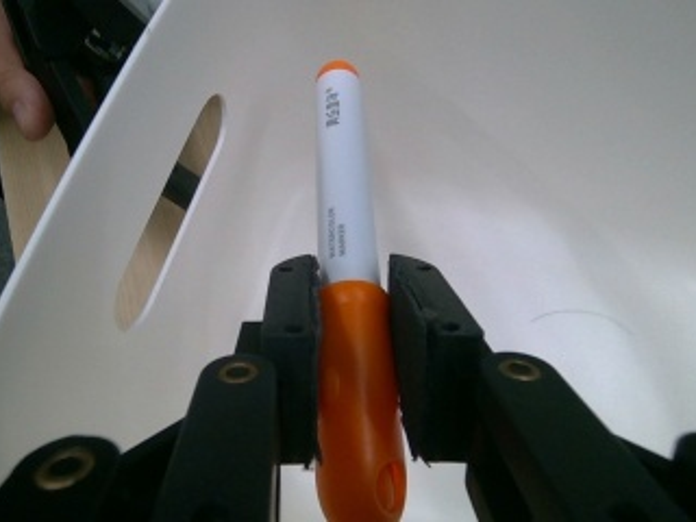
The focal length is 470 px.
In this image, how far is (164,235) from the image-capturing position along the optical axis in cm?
24.9

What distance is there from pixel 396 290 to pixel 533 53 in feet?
0.424

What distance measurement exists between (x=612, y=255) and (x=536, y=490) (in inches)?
9.23

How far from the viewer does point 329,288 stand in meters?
0.106

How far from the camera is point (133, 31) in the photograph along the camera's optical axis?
0.203 meters

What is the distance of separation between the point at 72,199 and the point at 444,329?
0.270ft

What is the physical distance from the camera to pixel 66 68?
0.611 ft

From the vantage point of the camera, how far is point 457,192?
0.836 ft

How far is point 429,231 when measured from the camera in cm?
25.8

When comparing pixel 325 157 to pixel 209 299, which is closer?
pixel 325 157

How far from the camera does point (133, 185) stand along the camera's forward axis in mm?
122

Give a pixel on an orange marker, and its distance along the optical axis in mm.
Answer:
(346, 283), 105 mm

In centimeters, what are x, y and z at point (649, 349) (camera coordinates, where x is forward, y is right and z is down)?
(24.6, 14.9, 4.4)

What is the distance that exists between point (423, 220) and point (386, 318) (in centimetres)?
16.6

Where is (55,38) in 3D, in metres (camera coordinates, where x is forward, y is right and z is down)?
(0.182, -0.118, -0.090)

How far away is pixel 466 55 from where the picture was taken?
0.183m

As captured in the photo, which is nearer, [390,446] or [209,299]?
[390,446]
